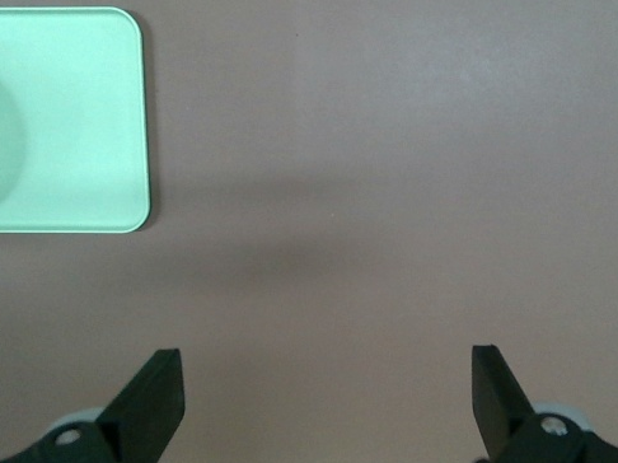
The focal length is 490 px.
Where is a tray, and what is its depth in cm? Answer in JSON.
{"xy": [47, 89], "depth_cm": 58.1}
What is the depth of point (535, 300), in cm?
60.4
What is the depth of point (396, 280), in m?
0.605
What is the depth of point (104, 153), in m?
0.589
